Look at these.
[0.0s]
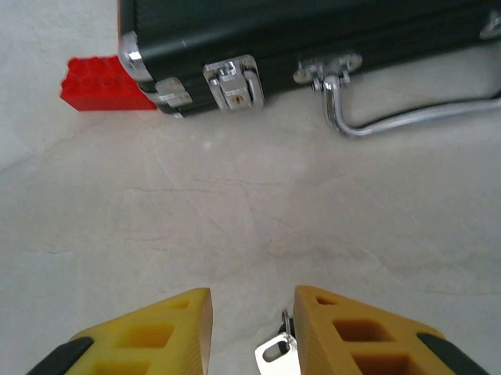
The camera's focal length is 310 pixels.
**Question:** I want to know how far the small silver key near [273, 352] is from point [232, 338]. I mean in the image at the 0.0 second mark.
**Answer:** 2.1 centimetres.

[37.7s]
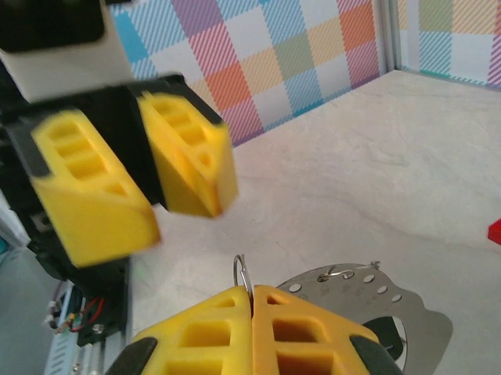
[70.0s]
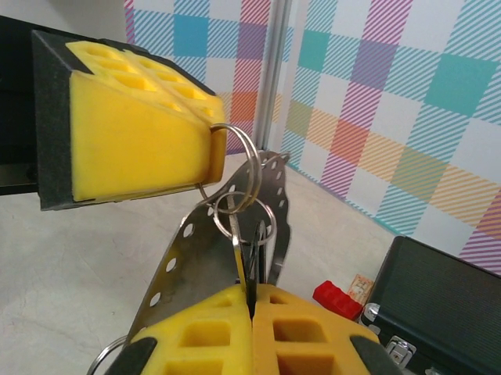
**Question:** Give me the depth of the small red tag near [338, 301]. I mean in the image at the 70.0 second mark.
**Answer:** 43.4 centimetres.

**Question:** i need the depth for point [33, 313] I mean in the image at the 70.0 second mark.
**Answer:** 37.9 centimetres.

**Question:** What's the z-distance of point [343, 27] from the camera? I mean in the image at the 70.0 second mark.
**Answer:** 68.1 centimetres.

